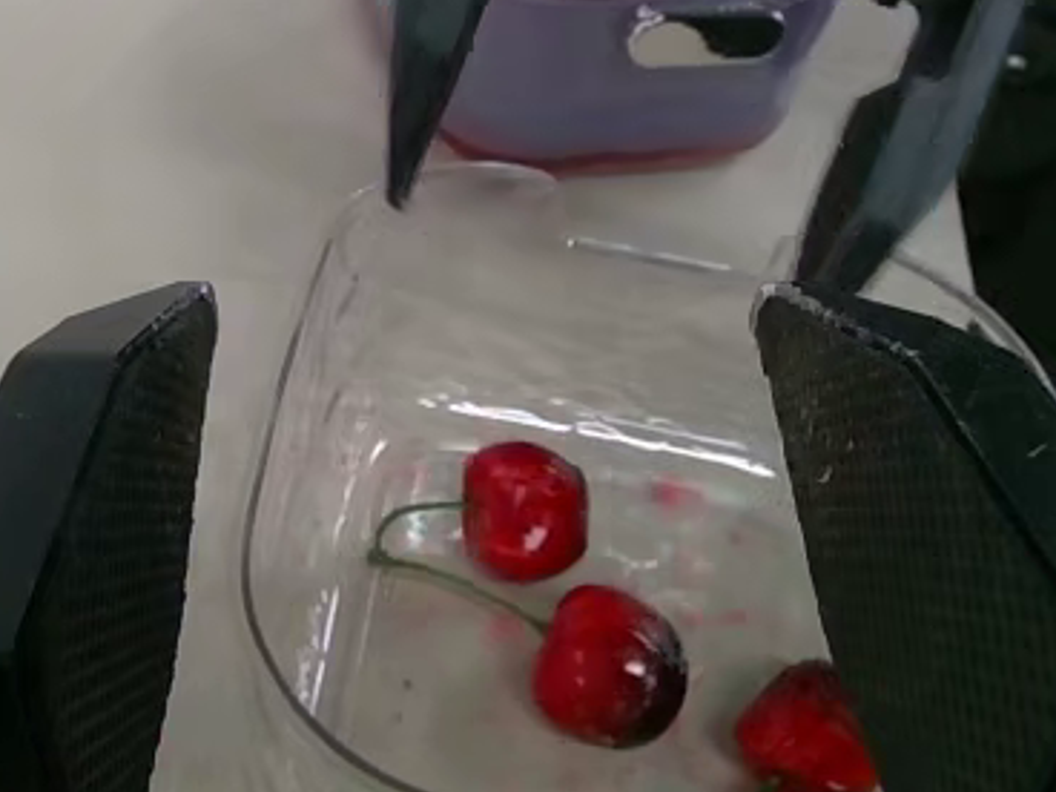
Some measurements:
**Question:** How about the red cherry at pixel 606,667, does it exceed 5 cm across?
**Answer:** no

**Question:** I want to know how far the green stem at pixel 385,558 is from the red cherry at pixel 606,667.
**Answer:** 5.9 cm

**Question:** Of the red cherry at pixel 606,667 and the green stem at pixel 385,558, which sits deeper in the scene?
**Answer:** the green stem

